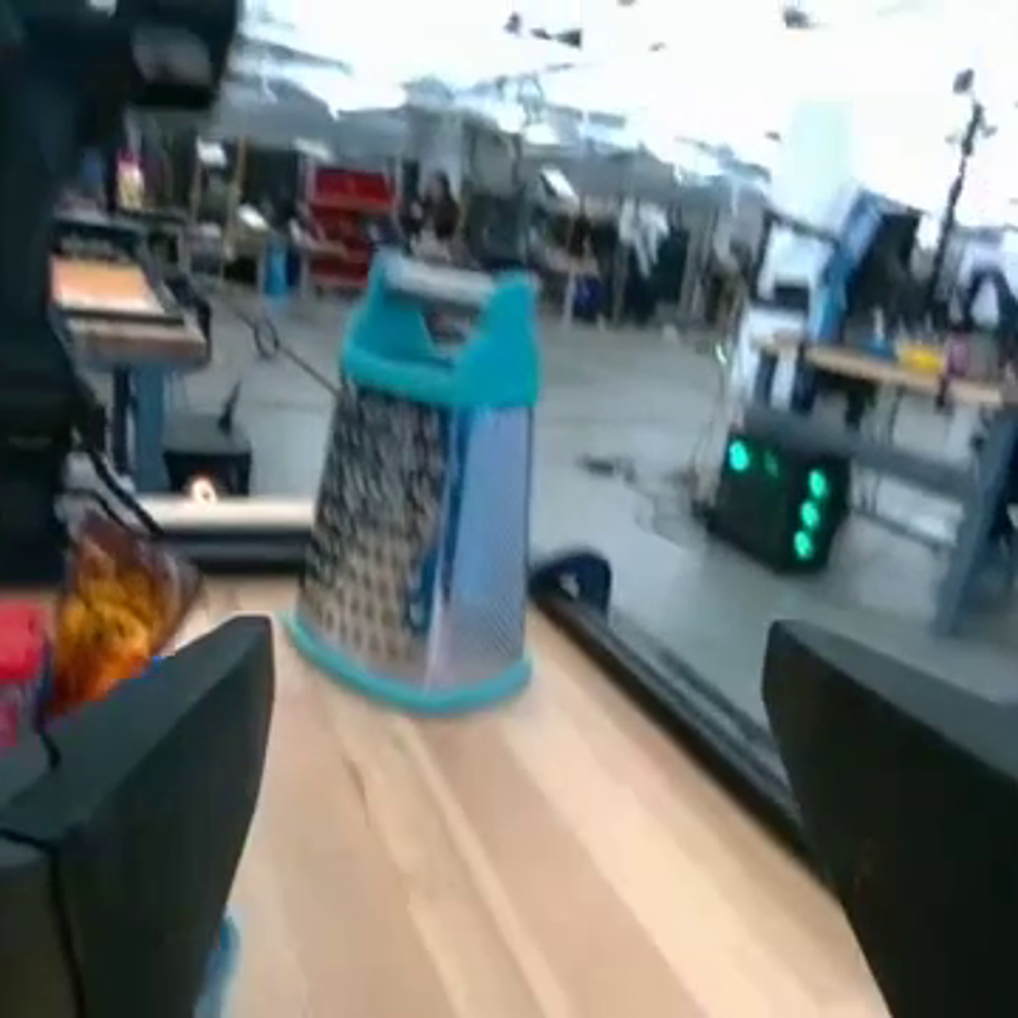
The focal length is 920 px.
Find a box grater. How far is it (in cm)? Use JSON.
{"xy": [434, 484], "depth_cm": 51.5}
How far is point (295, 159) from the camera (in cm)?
471.0
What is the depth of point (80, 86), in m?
0.244
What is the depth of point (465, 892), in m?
0.389
